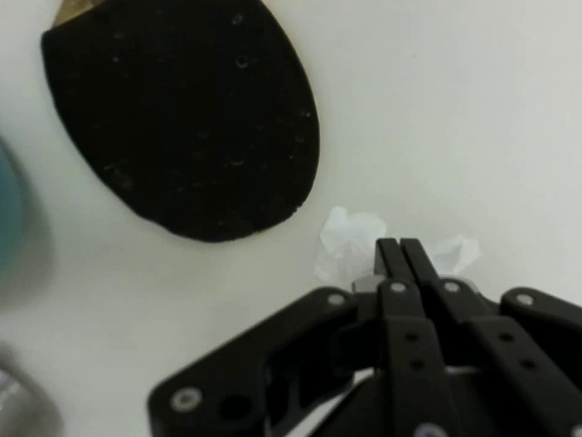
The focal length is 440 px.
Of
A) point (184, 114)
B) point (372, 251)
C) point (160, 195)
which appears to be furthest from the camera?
point (160, 195)

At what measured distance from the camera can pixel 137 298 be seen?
0.345 meters

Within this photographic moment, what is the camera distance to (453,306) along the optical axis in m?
0.116

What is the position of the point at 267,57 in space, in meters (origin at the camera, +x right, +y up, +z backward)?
(-0.012, 0.082, -0.228)

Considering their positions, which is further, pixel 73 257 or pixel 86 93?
pixel 73 257

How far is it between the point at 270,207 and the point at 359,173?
0.190ft

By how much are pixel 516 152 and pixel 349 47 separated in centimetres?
10.7

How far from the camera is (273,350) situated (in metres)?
0.099

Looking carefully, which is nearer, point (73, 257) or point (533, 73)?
point (533, 73)

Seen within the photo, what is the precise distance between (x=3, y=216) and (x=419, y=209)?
247 millimetres

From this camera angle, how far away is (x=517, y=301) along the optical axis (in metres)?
0.115

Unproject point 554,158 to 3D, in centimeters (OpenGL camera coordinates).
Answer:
(14.4, 3.3, -23.5)

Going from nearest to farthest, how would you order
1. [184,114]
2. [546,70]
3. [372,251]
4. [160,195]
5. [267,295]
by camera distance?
[372,251] → [546,70] → [184,114] → [160,195] → [267,295]

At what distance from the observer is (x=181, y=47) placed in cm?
23.4

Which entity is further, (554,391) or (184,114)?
(184,114)

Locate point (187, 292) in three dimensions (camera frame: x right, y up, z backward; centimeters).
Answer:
(-7.6, -5.5, -33.2)

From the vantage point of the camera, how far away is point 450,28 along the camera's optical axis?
0.215m

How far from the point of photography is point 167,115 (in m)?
0.255

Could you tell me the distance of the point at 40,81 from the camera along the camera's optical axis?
27.2cm

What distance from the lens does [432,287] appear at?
127 millimetres

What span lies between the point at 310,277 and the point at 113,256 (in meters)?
0.144

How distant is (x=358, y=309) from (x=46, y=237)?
0.287 m
